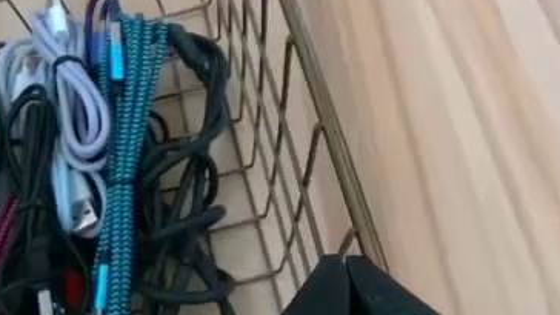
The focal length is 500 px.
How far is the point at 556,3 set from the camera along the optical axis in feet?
0.93

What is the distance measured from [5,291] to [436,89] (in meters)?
0.23

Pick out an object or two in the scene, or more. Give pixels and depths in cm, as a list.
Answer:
- pale wooden plank table [534,109]: 25.7 cm

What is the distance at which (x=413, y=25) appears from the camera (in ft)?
0.95

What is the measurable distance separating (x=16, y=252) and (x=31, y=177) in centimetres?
3.2

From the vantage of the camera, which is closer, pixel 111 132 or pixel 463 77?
pixel 111 132

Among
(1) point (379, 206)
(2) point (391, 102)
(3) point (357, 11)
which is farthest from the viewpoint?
(3) point (357, 11)

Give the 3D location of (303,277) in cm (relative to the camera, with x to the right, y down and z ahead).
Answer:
(1.1, 5.7, 23.3)

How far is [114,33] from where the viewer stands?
0.23 meters

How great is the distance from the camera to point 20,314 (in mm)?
198

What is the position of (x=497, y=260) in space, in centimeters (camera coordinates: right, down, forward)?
(10.2, 4.8, 22.6)

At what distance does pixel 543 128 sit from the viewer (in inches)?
9.89

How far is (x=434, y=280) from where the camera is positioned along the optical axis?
8.87 inches

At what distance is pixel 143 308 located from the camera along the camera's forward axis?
0.21 metres

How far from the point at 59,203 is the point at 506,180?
207 mm

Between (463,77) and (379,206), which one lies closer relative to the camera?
(379,206)

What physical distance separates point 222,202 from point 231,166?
0.065 ft

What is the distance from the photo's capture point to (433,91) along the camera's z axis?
0.882 ft
